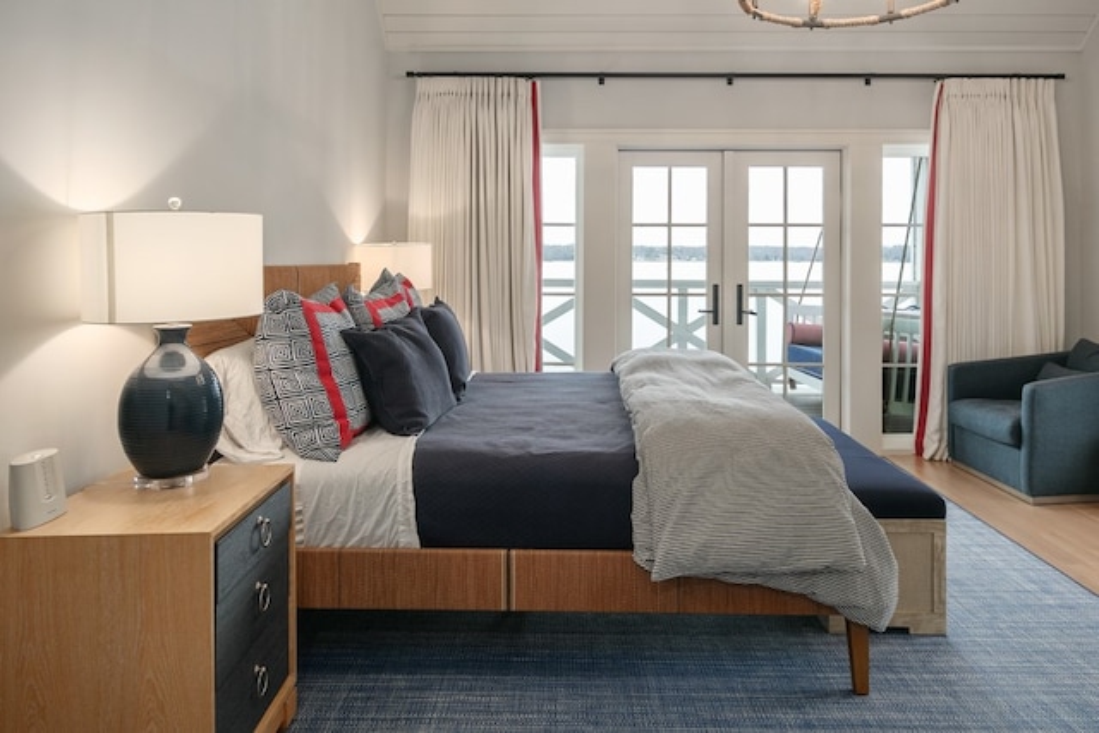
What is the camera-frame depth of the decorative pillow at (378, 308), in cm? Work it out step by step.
Edges: (349, 311), (406, 290)
Physical size parallel to the image plane ~ 23.2 cm
Apparent size = sqrt((406 - 349)**2 + (311 - 290)**2) = 61 px
Focal length ~ 910 px
Depth = focal length * physical size / apparent size = 910 * 23.2 / 61 = 346.1 cm
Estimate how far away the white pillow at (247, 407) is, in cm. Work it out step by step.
Edges: (222, 348), (253, 461)
Physical size parallel to the image plane ~ 33.5 cm
Apparent size = sqrt((253 - 222)**2 + (461 - 348)**2) = 117 px
Depth = focal length * physical size / apparent size = 910 * 33.5 / 117 = 260.6 cm
